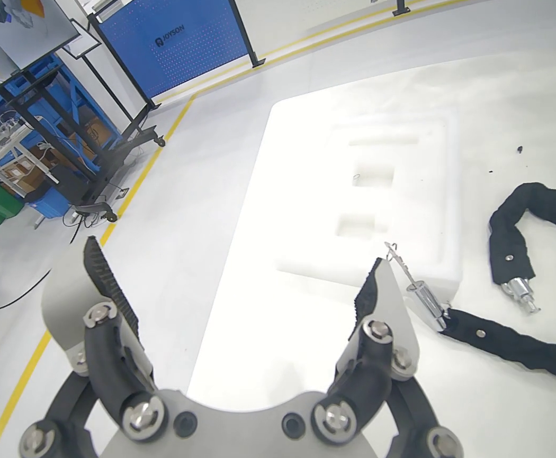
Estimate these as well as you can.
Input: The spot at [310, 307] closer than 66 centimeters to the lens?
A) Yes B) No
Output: A
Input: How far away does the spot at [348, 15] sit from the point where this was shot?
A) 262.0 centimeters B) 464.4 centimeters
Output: A
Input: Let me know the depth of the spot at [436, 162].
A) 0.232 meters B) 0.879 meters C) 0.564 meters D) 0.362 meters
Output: D
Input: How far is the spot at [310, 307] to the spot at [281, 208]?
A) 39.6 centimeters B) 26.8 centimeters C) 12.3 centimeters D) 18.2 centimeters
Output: D
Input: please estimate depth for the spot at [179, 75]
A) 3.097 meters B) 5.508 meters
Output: A
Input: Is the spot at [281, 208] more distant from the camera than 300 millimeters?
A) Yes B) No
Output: A
